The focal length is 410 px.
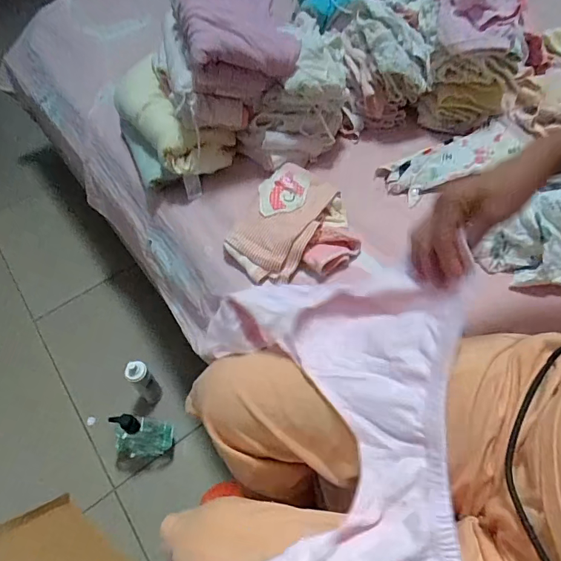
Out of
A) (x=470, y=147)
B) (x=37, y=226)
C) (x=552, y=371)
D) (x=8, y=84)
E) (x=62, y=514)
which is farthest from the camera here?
(x=37, y=226)

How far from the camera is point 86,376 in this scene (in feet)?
3.928

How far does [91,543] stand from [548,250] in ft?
1.995

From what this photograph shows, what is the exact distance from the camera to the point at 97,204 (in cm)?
91.7

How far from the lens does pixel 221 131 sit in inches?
25.26

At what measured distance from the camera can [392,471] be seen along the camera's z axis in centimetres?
35.7

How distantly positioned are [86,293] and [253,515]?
37.94 inches

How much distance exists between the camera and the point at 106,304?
1184mm

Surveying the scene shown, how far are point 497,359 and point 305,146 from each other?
0.427 m

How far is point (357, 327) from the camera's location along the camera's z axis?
430 millimetres

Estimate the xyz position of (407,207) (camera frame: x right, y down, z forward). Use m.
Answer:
(0.187, -0.109, 0.622)

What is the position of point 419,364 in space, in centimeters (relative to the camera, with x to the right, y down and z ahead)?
(12.5, 7.6, 38.1)

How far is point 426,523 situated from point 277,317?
218 mm

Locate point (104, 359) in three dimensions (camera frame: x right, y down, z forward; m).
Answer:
(-0.539, 0.243, 1.219)

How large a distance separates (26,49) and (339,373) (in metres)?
1.228

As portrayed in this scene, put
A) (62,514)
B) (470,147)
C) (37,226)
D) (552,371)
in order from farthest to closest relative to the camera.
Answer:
(37,226), (470,147), (62,514), (552,371)

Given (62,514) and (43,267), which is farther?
(43,267)

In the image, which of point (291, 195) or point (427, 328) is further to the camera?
point (291, 195)

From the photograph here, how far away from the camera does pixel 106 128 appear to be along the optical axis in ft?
2.727

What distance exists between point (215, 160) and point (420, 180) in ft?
1.055

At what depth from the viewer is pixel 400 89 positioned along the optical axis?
2.211ft

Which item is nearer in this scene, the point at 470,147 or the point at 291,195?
the point at 291,195

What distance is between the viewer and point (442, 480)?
33.0 cm
